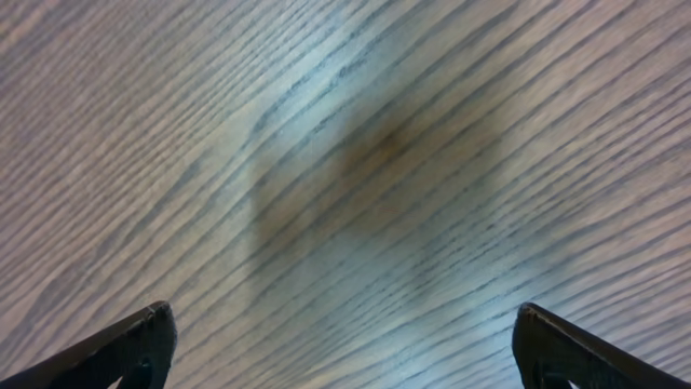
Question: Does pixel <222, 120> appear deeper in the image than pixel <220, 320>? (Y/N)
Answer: N.

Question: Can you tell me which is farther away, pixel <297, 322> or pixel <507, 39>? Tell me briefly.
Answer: It's pixel <297, 322>.

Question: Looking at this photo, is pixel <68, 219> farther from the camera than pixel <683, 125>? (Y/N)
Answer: Y.

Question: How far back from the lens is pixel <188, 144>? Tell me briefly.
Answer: Approximately 16.1 centimetres.

